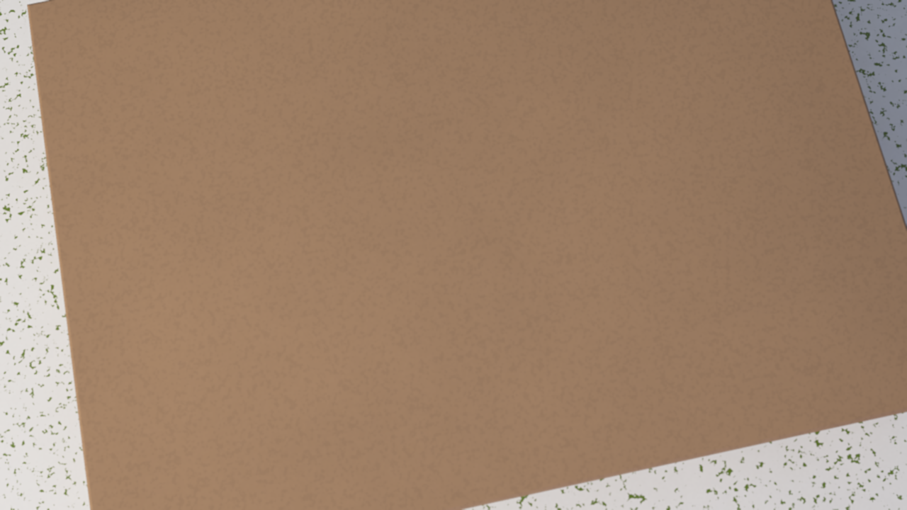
Prompt: How much greater is the camera distance to the point at (34, 97) than to the point at (125, 127)? Report lengths in cm.
Response: 3.3

Prompt: How far does the camera sit from the point at (240, 449)? Report lengths in cm.
Response: 19.9

Prompt: Depth to the point at (319, 12), please. Report lengths in cm.
Response: 22.1

Prompt: Report the depth value at the point at (424, 59). Report lengths in cm.
Response: 21.8

Prompt: From the camera, how far is the point at (485, 410)? Report lengths in cm.
Response: 20.1

Prompt: For this image, is the point at (867, 494) less than 10 centimetres away from the camera? Write 1 for yes and 0 for no.
Response: 0

Prompt: The point at (424, 59) from the point at (240, 449), distance? Report lengths in cm.
Response: 9.1

Prompt: Length of the straight line joining the point at (485, 410) and the point at (867, 494)? Report lengths in cm.
Response: 9.3

